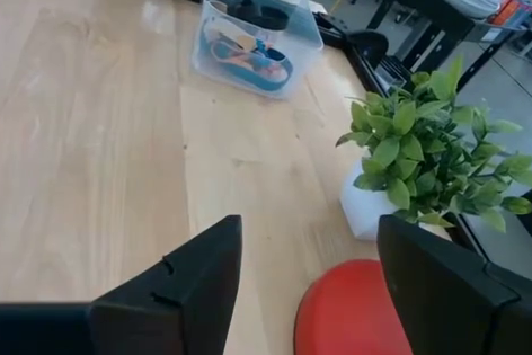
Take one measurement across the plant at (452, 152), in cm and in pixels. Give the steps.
Real size ≈ 10.2 cm
Edges: (384, 191), (507, 122)
Apparent size = √((507 - 384)² + (191 - 122)²) = 141 px
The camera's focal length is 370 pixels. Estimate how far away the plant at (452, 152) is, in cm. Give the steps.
Distance from the camera = focal length · real size / apparent size = 370 · 10.2 / 141 = 26.8 cm
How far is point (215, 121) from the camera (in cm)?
37.0
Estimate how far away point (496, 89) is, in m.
3.738
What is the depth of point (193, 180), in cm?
30.6
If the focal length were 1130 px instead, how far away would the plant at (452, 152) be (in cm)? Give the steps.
Distance from the camera = focal length · real size / apparent size = 1130 · 10.2 / 141 = 81.7 cm
